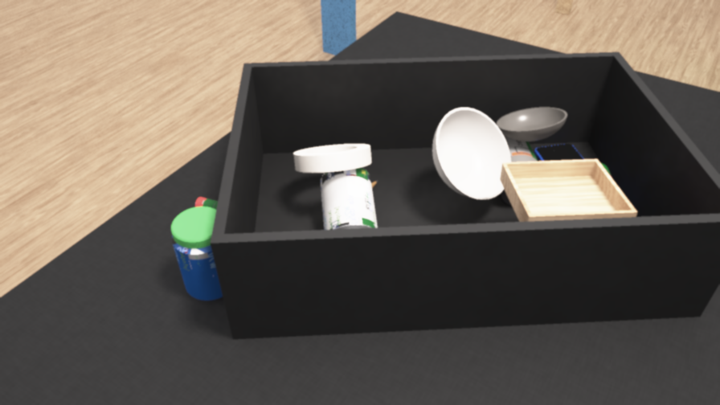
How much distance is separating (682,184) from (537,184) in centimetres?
18.6

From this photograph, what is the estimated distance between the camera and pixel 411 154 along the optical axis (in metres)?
1.04

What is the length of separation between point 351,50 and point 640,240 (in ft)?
2.74

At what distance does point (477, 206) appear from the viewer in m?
0.94

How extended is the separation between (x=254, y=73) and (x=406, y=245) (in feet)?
1.42

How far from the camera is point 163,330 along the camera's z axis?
76.1cm

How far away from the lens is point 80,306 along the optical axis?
2.595 ft

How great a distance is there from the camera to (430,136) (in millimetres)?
1036

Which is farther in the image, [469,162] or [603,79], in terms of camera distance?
[603,79]

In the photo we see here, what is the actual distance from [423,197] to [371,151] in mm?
147

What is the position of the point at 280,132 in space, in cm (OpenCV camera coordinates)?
(-13.5, -11.8, 101.4)

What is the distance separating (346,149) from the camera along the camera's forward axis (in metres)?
0.91

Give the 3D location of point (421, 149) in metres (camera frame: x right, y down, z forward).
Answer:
(0.108, -0.094, 1.049)

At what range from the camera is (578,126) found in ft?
3.41

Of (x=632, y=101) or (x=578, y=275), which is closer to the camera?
(x=578, y=275)

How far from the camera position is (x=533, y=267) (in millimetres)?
693

